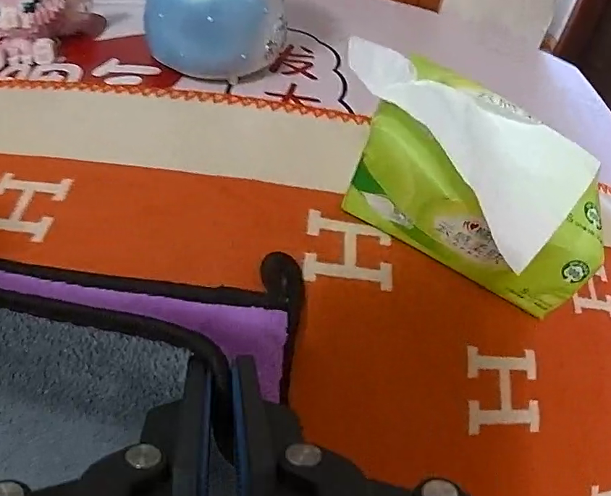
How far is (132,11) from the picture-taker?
0.340 meters

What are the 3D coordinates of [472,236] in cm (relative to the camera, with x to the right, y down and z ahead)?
(7.9, -0.6, 19.9)

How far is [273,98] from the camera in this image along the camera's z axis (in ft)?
0.951

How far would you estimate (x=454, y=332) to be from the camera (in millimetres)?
210

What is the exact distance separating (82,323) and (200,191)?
105 millimetres

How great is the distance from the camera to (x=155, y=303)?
0.564 feet

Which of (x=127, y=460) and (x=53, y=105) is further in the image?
(x=53, y=105)

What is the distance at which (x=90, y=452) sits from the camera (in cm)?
12.7

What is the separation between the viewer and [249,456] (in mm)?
78

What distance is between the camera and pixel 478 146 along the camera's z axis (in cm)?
18.1

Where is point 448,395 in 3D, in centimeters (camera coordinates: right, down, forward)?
(6.8, 6.6, 19.0)

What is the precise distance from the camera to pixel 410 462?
16.9 cm

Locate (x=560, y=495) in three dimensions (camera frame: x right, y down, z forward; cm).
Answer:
(13.5, 12.0, 17.0)

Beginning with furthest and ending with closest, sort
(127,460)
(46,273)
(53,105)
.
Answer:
(53,105) > (46,273) > (127,460)

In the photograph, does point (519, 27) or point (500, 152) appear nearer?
point (500, 152)

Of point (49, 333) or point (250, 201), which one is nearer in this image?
point (49, 333)

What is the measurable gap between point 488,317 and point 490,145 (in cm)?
8.9

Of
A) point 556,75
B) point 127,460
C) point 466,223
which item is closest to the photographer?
point 127,460

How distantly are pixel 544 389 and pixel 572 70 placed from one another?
0.481m

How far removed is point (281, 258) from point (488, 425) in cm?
12.8

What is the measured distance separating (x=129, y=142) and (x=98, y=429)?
0.168 meters

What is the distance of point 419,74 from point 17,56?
290 millimetres

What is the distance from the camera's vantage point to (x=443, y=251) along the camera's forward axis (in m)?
0.220
